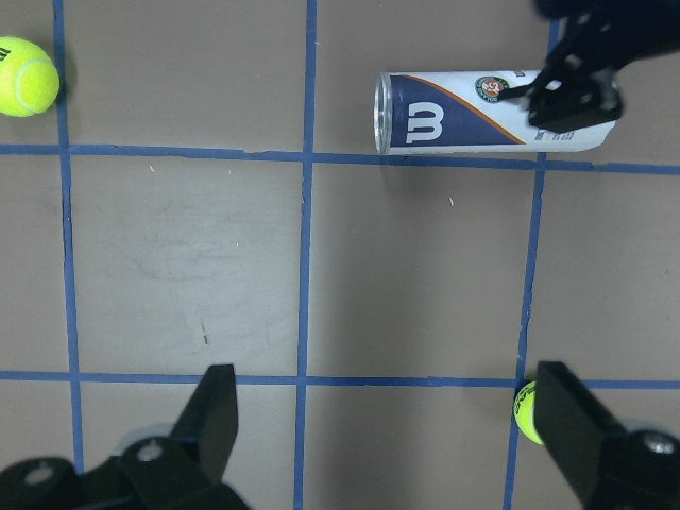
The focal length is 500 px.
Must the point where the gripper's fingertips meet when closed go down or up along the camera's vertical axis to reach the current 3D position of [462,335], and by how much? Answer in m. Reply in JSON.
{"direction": "down", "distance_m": 0.049}

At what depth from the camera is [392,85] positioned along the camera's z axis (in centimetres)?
41.8

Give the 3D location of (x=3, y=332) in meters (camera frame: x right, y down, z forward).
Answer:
(-0.354, 0.081, 0.507)

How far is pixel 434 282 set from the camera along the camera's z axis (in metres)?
0.520

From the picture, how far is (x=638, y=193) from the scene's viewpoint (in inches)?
20.27

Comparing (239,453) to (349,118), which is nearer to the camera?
(349,118)

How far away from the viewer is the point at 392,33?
47.8cm

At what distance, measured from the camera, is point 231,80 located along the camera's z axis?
0.478 m

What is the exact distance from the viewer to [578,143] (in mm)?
459

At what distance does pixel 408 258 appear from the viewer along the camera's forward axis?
51.5 centimetres

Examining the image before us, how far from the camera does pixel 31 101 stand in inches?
16.92

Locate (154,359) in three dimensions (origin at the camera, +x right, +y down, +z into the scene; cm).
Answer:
(-20.3, 11.1, 52.0)

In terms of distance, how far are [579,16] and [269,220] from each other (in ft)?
1.037

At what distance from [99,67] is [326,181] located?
24.0 centimetres

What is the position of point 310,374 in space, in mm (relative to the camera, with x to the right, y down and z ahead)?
(-41, 129, 530)

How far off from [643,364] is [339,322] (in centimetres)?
34.0

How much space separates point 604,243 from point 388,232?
22.9cm

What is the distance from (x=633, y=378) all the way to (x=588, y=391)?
1.662 feet

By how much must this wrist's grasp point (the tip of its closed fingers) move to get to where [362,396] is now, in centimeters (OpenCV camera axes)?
(0.4, 11.7, 37.8)

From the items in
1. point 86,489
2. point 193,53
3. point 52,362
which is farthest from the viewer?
point 52,362

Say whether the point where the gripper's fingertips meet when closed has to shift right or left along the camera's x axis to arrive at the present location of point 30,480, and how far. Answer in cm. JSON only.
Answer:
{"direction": "left", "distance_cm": 6.9}

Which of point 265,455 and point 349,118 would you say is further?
point 265,455

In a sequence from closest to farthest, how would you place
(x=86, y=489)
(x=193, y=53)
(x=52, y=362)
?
(x=86, y=489)
(x=193, y=53)
(x=52, y=362)

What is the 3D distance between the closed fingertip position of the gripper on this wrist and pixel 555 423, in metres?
0.052

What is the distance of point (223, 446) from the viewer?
13.0 centimetres

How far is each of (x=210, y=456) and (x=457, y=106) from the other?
1.212 feet
